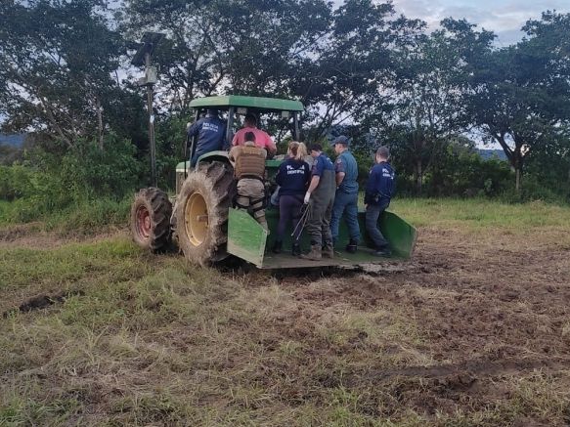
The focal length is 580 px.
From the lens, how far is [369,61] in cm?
1766

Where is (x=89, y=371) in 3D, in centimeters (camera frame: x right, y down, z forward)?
(-124, 101, 374)

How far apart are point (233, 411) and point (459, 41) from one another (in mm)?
16966

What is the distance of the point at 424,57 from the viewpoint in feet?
58.9

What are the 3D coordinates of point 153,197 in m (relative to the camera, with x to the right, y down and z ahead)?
(-1.74, -0.21, 7.74)

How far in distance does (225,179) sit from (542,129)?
13281mm

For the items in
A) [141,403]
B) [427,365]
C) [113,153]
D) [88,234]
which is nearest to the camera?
[141,403]

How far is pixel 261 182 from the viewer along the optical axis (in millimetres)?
6595

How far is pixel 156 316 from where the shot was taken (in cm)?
490

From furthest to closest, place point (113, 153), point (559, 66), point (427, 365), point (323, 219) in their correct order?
point (559, 66) > point (113, 153) > point (323, 219) > point (427, 365)

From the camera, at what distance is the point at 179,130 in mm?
14317

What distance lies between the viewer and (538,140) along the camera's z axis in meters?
17.4

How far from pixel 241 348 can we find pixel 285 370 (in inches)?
19.8

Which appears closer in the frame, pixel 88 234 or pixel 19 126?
pixel 88 234

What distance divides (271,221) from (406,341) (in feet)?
9.68

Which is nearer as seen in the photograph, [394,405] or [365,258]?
[394,405]

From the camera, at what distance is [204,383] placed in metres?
3.58

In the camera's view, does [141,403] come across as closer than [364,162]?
Yes

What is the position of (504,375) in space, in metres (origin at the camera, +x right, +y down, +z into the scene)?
(1.43, 1.05, 3.77)

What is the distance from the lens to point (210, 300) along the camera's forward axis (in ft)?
18.0

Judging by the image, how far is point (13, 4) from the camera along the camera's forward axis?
12.4 m

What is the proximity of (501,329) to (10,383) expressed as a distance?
11.9ft

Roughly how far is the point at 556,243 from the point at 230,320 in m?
6.85
